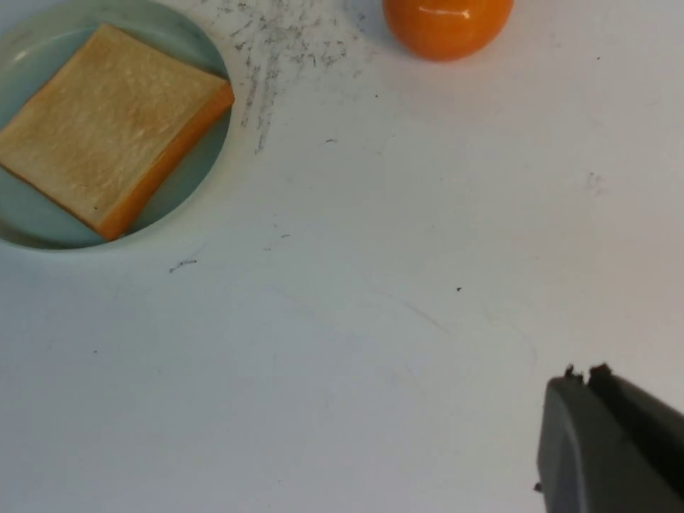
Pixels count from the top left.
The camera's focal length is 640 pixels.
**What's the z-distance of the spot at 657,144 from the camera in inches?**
16.0 inches.

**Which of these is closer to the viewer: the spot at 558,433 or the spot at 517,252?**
The spot at 558,433.

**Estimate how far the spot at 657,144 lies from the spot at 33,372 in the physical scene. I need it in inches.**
15.6 inches.

